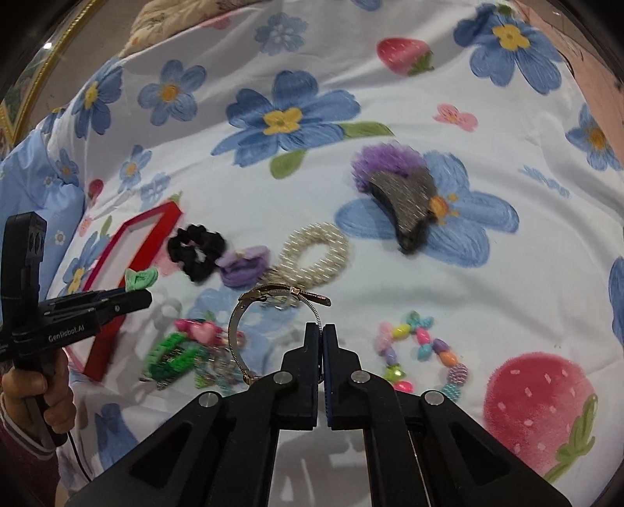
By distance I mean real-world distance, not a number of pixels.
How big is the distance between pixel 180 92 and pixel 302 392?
1.971 feet

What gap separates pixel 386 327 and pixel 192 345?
15.7 cm

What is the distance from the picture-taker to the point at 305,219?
9.32 inches

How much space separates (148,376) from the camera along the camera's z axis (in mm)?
155

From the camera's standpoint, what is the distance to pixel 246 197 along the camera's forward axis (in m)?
0.290

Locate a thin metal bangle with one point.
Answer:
(249, 312)

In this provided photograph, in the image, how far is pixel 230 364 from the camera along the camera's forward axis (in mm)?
167

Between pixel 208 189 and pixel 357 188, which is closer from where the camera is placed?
pixel 357 188

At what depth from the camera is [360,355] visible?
0.147m

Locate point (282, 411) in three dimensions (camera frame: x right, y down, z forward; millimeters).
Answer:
(-11, 47, 68)

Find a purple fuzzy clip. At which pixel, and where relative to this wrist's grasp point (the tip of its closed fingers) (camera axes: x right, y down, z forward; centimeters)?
(385,164), offset (6.9, -14.2, 9.3)

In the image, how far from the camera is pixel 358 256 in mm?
192

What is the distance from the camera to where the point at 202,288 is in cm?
22.1

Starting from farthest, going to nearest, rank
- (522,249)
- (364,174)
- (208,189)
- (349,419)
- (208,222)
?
(208,189)
(208,222)
(364,174)
(522,249)
(349,419)

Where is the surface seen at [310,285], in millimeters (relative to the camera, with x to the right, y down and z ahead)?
(-5, 14, 189)

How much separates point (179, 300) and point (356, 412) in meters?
0.221

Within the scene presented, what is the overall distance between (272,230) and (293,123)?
10.56 inches

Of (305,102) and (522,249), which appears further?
(305,102)

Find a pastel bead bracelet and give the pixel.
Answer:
[421, 355]

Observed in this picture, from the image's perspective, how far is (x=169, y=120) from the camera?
15.83 inches
